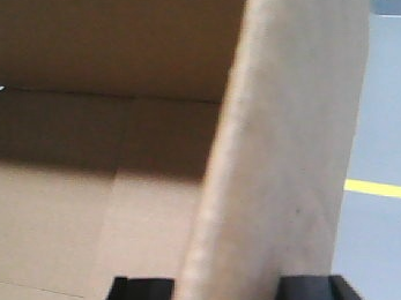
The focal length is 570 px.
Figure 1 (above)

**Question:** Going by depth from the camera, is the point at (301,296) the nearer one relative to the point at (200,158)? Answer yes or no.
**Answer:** Yes.

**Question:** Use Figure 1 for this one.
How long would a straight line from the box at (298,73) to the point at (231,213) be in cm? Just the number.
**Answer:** 3.8

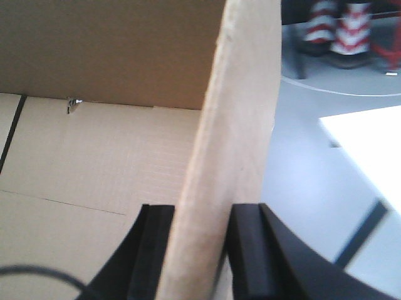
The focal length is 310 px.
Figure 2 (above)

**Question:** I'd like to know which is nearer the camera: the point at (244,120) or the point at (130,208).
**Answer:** point at (244,120)

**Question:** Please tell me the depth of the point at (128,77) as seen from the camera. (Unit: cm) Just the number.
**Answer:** 30.8

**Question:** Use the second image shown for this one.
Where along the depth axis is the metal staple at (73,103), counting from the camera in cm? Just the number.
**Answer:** 39.7

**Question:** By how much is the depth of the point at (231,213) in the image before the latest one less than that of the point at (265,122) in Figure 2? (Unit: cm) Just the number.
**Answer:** 11.2

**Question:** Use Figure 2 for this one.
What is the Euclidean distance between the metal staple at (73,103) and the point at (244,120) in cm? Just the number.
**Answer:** 32.4

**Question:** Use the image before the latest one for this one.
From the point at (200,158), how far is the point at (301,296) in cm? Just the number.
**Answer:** 25.6

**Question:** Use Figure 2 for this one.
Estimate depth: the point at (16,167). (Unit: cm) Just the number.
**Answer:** 38.8

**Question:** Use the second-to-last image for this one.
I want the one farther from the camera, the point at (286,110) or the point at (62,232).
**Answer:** point at (62,232)

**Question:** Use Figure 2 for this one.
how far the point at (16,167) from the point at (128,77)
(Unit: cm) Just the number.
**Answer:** 19.9

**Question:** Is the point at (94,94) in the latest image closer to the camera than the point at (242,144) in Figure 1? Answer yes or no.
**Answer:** No.

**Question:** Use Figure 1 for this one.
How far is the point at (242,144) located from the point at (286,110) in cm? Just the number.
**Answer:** 2.1

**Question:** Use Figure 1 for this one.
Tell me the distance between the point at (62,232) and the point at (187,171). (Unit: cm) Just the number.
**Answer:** 8.9

